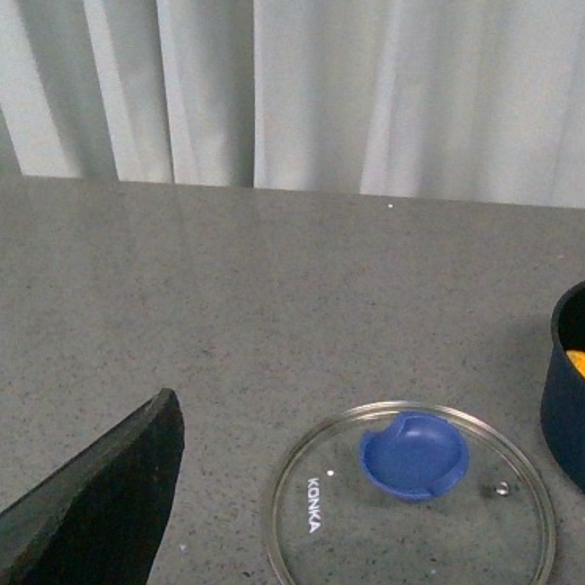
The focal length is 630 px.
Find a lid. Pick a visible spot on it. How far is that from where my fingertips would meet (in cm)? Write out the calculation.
Where the fingertips would meet: at (423, 416), depth ~ 10.2 cm
Lid: at (410, 527), depth ~ 35.2 cm
Forward = object depth - fingertip depth = 35.2 - 10.2 = 25.0 cm
Right of the fingertips ~ 1.5 cm
Down from the fingertips ~ 11.6 cm
Straight-line distance = sqrt(forward**2 + right**2 + down**2) = sqrt(25.0**2 + 1.5**2 + 11.6**2) = 27.6 cm
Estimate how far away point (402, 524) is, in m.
0.354
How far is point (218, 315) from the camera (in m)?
0.535
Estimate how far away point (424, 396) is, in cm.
45.0
